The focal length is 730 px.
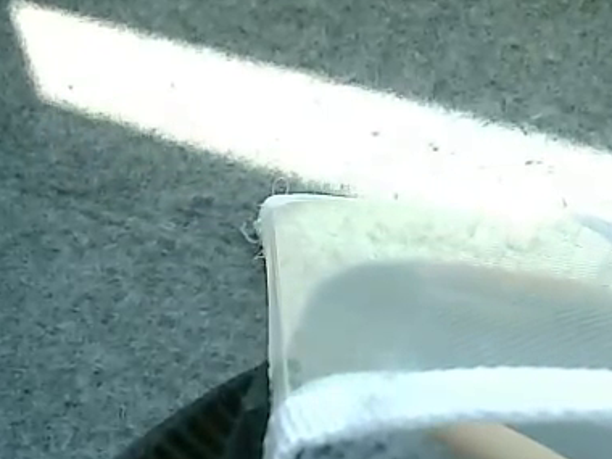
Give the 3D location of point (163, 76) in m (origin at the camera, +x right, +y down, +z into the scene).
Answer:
(-0.060, -0.064, 0.309)

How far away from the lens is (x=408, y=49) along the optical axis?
0.318 metres

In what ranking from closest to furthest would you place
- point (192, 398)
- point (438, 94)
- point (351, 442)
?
1. point (351, 442)
2. point (192, 398)
3. point (438, 94)

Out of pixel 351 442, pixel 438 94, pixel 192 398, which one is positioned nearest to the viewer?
pixel 351 442

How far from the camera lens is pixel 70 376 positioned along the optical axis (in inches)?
10.89

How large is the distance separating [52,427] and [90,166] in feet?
0.343

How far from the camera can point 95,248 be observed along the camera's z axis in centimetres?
28.9

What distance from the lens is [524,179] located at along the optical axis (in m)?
0.305

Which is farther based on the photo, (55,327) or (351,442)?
(55,327)

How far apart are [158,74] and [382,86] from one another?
9.4 cm

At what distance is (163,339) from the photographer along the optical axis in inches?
11.08

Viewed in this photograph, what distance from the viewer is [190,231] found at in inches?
11.54

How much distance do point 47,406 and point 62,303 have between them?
4.0cm

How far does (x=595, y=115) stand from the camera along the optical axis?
1.030ft

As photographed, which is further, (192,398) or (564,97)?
(564,97)

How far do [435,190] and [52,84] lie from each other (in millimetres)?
165

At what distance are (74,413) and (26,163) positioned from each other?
103 mm

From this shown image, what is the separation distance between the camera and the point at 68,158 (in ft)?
0.978

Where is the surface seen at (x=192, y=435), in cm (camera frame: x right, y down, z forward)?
(-1.8, 3.2, 11.0)

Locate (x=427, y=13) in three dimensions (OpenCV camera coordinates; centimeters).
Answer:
(5.2, -9.3, 32.2)

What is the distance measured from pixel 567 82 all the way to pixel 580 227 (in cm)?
6.7

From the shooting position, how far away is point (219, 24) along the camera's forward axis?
1.038 ft
